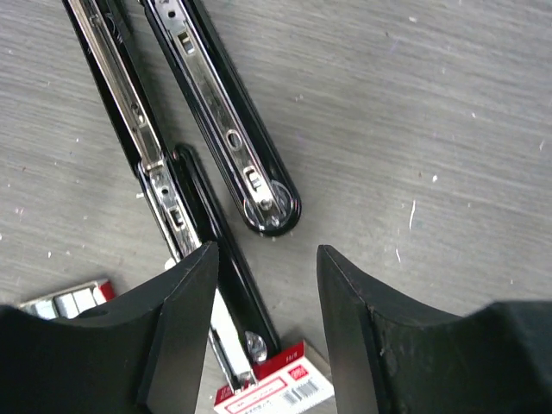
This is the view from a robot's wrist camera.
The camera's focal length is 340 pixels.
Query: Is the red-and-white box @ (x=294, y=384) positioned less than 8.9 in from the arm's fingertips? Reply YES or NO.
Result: YES.
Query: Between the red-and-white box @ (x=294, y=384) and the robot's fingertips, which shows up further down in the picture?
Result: The red-and-white box @ (x=294, y=384).
